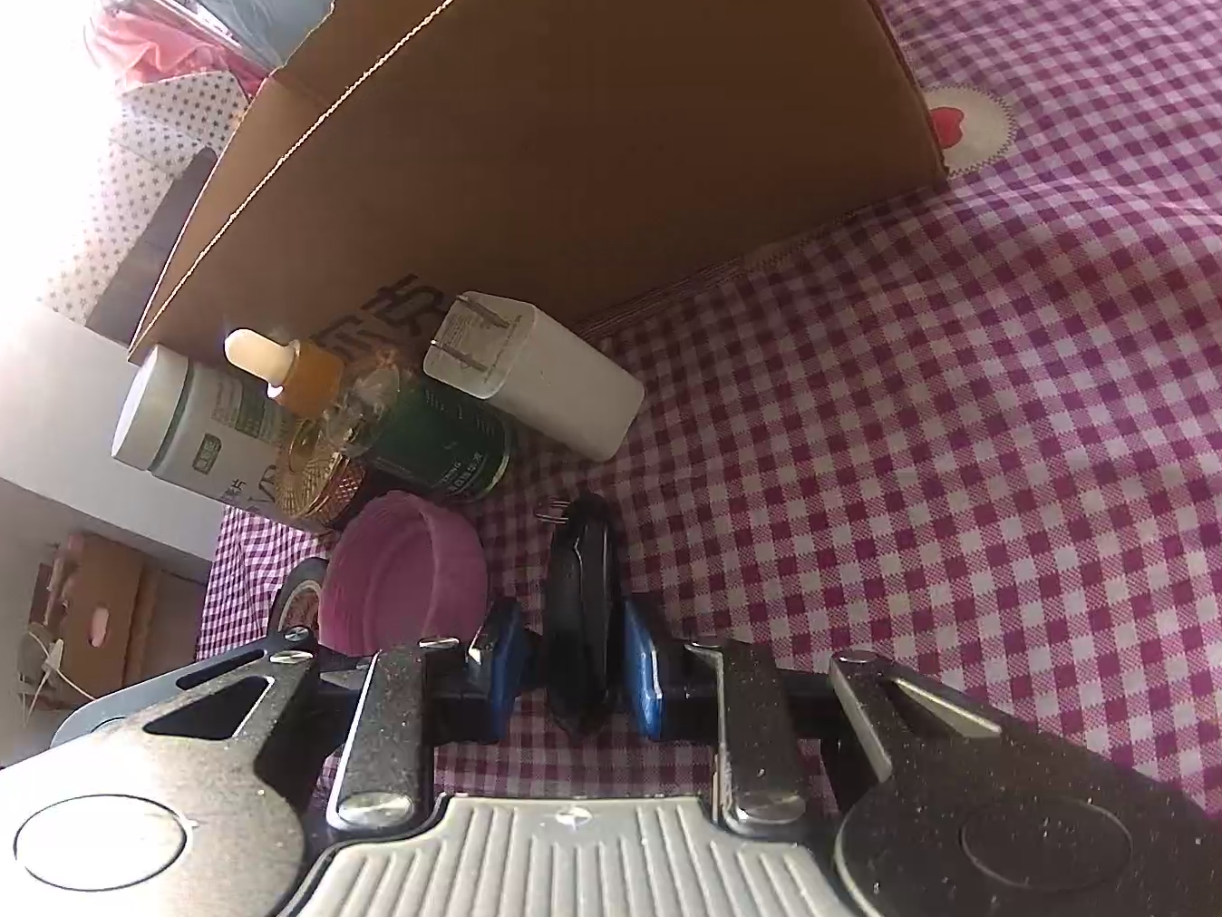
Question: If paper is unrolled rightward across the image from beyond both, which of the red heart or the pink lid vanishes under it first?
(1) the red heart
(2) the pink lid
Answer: 2

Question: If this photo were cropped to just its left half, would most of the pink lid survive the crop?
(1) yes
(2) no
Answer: 1

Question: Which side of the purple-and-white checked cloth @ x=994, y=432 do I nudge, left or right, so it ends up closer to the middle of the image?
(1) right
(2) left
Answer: 1

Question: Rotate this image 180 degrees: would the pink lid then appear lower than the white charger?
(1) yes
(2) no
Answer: 2

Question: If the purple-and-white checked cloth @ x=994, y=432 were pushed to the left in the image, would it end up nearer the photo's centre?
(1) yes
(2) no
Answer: 1

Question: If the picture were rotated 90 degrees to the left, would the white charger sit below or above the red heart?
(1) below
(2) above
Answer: 1

